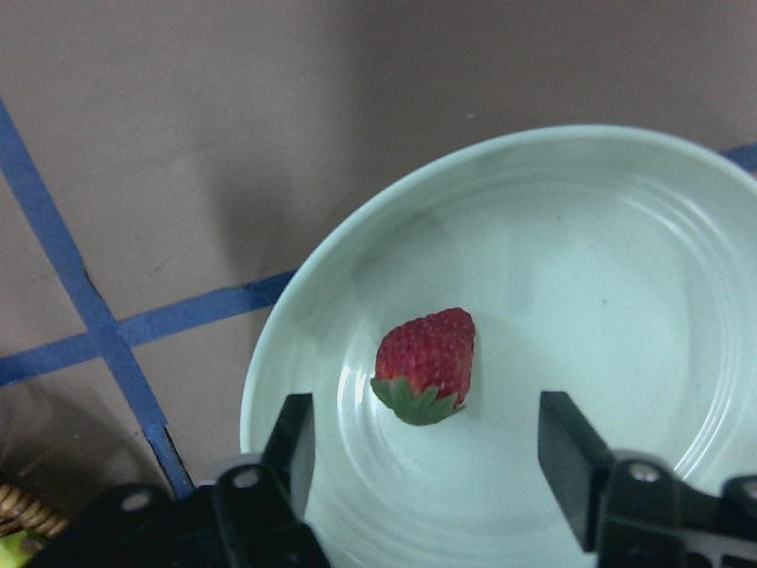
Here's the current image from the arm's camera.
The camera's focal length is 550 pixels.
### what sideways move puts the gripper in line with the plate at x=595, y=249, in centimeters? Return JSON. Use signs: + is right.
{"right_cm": 5.6}

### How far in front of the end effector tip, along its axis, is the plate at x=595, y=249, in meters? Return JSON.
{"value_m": 0.034}

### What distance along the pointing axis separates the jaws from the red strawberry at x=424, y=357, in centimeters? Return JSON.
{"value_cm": 1.2}

